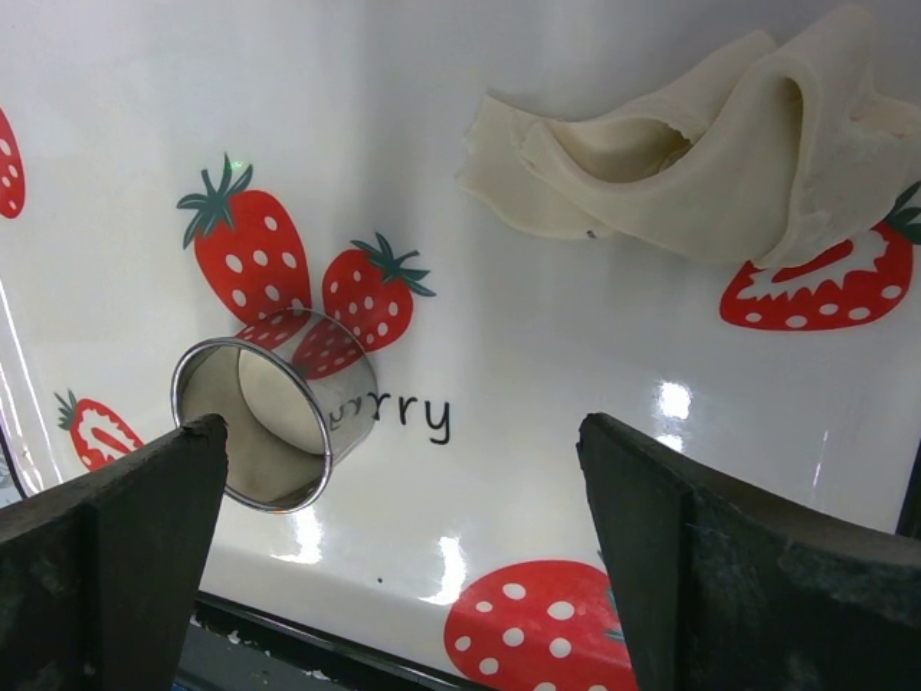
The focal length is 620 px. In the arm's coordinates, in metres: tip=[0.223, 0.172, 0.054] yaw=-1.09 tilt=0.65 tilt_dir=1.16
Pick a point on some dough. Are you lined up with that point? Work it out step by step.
Dough: at (710, 159)
Going straight down, the gripper lands at: (471, 358)
Offset right in the picture: about 0.057 m
Offset up in the picture: about 0.062 m
Picture right, in the arm's axes = (cos(yaw), sin(yaw)) = (cos(-1.09), sin(-1.09)) = (0.462, -0.887)
Picture up, in the arm's axes = (-sin(yaw), cos(yaw)) = (0.887, 0.462)
Move = offset right * picture right + offset up * picture up = 0.057 * (0.462, -0.887) + 0.062 * (0.887, 0.462) = (0.081, -0.022) m
New position = tip + move = (0.223, 0.172) + (0.081, -0.022) = (0.304, 0.150) m
Distance to move = sqrt(0.081^2 + (-0.022)^2) = 0.084 m
Lined up (within 0.02 m)? 0.084 >= 0.02, so no
